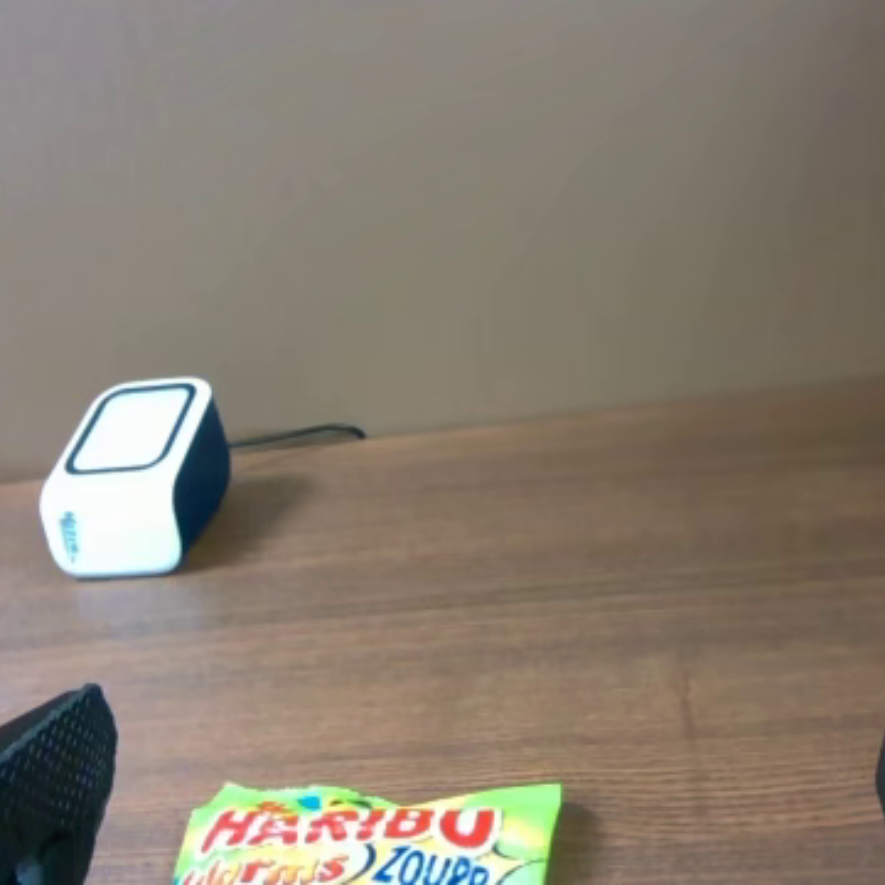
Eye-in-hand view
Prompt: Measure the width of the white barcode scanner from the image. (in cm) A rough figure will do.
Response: 11 centimetres

